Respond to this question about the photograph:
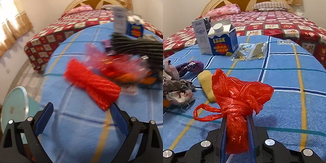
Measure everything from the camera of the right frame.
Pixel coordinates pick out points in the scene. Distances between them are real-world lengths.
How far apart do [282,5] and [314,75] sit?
2.075m

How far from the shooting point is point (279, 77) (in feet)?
0.781

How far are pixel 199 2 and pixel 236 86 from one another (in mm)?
2887

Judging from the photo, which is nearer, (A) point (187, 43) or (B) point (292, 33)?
(B) point (292, 33)

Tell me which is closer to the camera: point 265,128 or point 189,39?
point 265,128

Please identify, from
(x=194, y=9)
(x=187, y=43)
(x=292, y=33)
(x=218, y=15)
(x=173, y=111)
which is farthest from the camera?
(x=194, y=9)

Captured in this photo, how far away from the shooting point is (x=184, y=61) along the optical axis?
1.262 ft

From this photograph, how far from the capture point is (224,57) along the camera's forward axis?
14.08 inches

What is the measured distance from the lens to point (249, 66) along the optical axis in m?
0.294

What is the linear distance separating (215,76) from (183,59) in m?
0.339

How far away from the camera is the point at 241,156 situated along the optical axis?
117mm

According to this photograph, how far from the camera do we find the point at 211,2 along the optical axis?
7.165 feet

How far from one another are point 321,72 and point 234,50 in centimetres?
25.8

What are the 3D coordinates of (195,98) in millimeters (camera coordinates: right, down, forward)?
(-91, 32, 224)

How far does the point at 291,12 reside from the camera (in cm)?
175.1

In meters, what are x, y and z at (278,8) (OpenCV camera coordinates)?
(0.570, -1.188, 1.778)

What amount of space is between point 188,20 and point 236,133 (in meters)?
3.103

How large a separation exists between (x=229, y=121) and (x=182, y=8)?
3174 mm

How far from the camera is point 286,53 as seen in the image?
1.043ft

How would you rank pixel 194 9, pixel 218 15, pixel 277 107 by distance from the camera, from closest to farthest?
pixel 277 107
pixel 218 15
pixel 194 9

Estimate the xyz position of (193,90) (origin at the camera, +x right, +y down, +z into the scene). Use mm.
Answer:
(-107, 18, 247)

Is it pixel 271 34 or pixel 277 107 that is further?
pixel 271 34

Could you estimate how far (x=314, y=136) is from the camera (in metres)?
0.122
